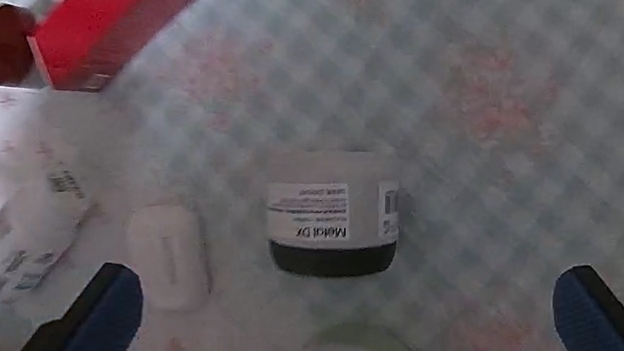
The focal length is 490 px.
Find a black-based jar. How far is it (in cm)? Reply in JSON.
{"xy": [333, 217], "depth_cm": 19.2}
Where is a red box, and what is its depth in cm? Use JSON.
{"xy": [123, 9], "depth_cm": 23.5}
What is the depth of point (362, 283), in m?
0.23
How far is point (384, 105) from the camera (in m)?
0.23
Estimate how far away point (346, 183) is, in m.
0.20
